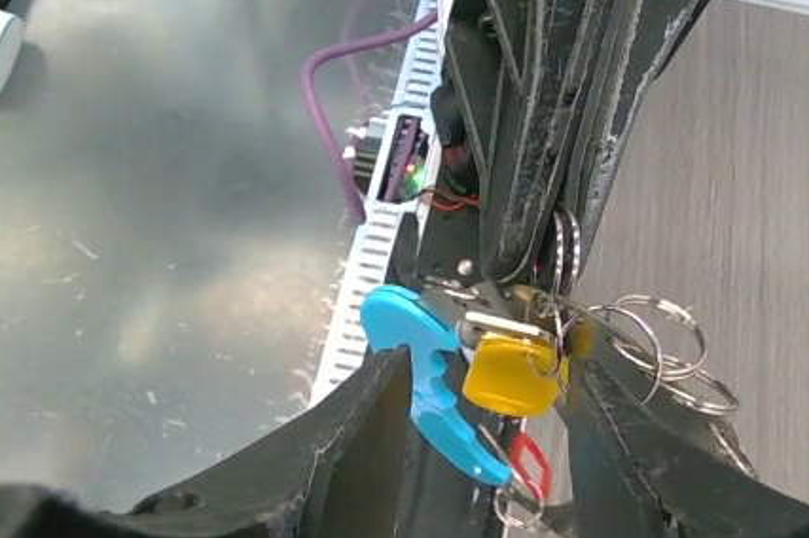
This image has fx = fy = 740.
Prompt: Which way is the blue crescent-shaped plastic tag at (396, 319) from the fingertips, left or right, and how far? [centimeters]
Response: 2.5cm left

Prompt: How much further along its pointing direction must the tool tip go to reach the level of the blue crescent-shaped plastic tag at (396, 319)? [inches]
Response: 1.5in

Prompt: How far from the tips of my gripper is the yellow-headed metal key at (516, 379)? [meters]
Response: 0.010m

